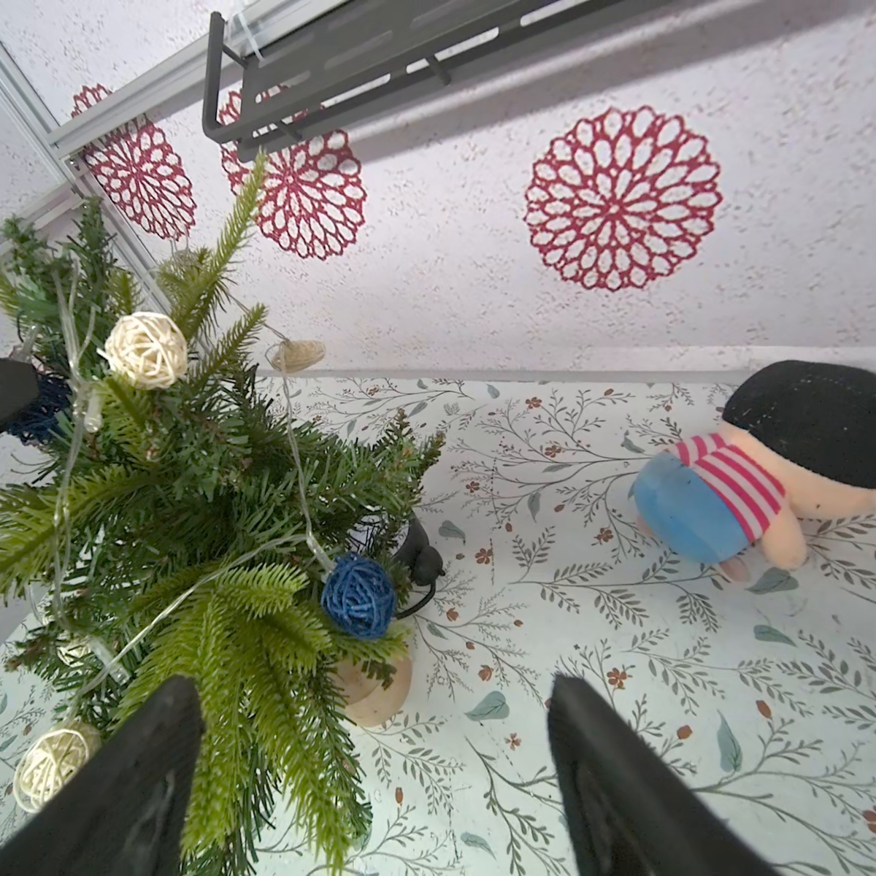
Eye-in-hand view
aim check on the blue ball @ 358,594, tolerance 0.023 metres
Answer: Nope
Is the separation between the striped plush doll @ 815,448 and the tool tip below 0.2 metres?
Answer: Nope
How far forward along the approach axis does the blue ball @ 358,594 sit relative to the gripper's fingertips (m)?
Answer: 0.084 metres
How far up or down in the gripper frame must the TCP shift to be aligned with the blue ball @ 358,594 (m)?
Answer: Down 0.054 metres
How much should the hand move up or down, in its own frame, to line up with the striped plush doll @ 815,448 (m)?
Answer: Down 0.070 metres
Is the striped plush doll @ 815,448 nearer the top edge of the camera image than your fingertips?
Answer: Yep
